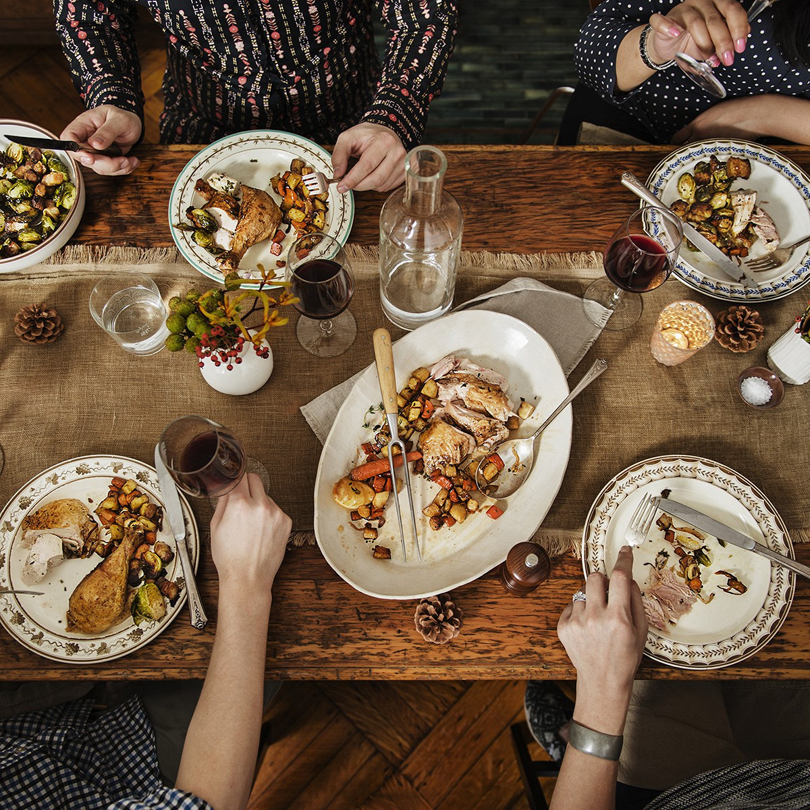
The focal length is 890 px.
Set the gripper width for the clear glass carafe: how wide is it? roughly 9.8 cm
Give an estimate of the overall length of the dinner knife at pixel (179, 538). roughly 21.8 cm
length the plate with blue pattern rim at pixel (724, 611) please roughly 26.3 cm
